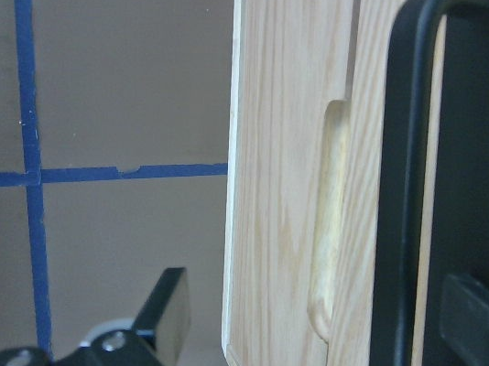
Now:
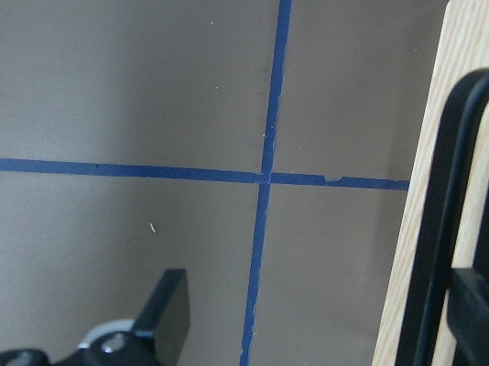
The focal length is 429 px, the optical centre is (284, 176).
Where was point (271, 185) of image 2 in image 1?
[43, 185]
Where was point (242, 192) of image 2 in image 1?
[3, 199]
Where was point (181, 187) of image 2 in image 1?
out of view
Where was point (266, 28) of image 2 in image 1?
out of view
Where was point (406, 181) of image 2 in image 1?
[224, 164]
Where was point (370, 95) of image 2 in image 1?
[159, 65]
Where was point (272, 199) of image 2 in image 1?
[48, 204]
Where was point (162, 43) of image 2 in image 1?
out of view
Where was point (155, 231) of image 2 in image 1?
out of view
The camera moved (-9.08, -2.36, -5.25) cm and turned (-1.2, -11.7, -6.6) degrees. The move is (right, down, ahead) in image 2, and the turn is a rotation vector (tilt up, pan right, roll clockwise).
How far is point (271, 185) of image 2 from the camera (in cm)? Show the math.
In image 1: (43, 185)
Lens distortion: small
With the camera's turn undone = (43, 185) rotated by (1.2, 11.7, 6.6) degrees = (148, 155)
Parallax in x = 148 - 271 = -123 px
Pixels from centre = 148 - 284 = -136 px
Depth = (focal length * move right - pixels from centre * move ahead) / parallax = (429 * (-9.08) - (-136) * (-5.25)) / (-123) = (-3895.32 - 714) / (-123) = -4609.32 / (-123) = 37.5 cm
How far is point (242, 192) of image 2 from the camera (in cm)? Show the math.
In image 1: (3, 199)
Lens distortion: small
With the camera's turn undone = (3, 199) rotated by (1.2, 11.7, 6.6) degrees = (114, 164)
Parallax in x = 114 - 242 = -128 px
Pixels from centre = 114 - 284 = -170 px
Depth = (focal length * move right - pixels from centre * move ahead) / parallax = (429 * (-9.08) - (-170) * (-5.25)) / (-128) = (-3895.32 - 892.5) / (-128) = -4787.82 / (-128) = 37.4 cm
